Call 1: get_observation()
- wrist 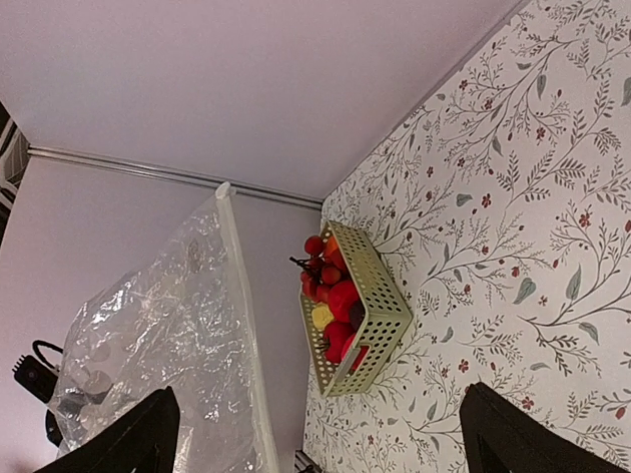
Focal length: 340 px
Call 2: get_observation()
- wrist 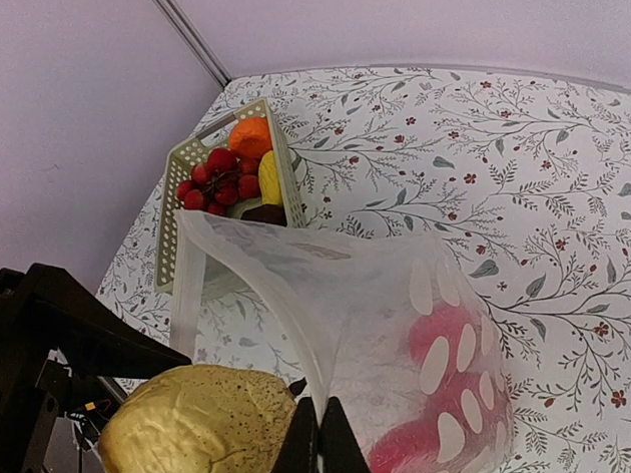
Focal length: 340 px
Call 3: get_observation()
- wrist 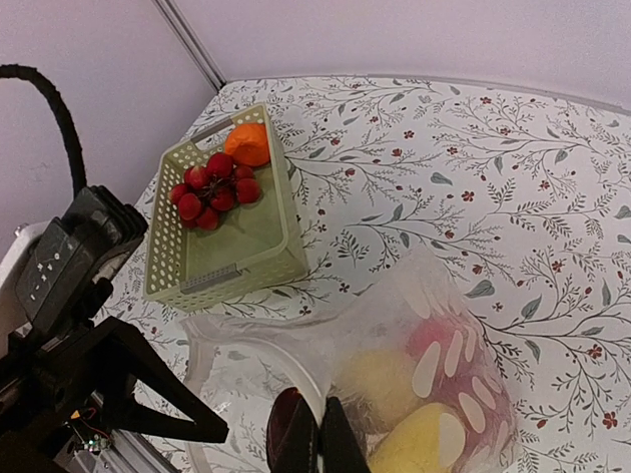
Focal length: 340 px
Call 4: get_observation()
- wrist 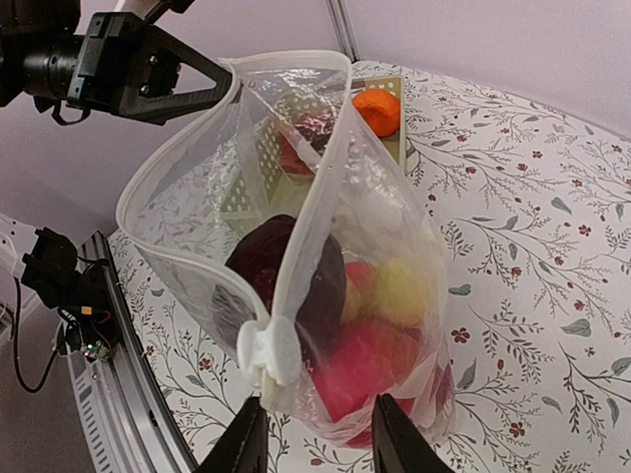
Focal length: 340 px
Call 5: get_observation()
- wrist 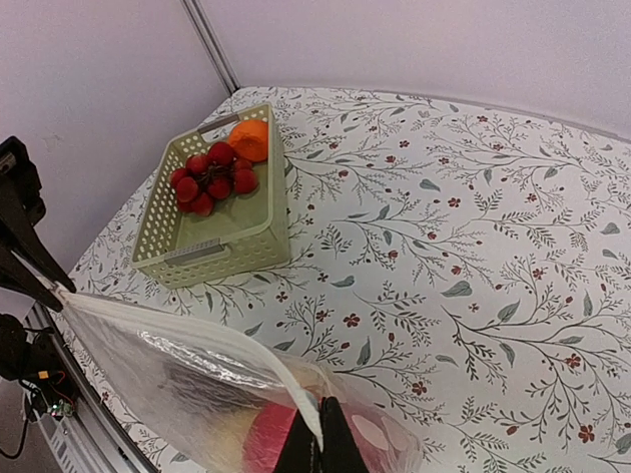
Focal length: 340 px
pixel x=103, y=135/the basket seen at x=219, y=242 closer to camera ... basket seen at x=219, y=242
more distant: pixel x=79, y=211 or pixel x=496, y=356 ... pixel x=79, y=211
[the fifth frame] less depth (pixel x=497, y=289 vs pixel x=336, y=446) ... pixel x=336, y=446
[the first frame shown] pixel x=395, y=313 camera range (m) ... 0.47
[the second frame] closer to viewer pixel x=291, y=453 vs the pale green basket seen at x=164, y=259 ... pixel x=291, y=453
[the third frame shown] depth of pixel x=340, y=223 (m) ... 0.45
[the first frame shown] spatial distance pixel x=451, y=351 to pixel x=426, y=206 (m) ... 0.22
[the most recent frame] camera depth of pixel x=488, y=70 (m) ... 0.48
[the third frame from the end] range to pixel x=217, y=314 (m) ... 0.45
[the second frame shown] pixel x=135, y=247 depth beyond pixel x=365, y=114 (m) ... 0.08
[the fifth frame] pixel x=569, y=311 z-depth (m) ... 0.29
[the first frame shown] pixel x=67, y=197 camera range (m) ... 0.80
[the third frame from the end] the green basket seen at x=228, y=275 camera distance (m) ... 0.37
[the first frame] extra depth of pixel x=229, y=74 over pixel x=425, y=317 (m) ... 0.11
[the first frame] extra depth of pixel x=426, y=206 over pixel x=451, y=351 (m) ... 0.11
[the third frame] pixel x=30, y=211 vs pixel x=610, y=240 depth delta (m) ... 0.20
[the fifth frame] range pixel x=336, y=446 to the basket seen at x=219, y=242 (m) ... 0.33
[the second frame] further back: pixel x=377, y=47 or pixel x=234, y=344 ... pixel x=377, y=47
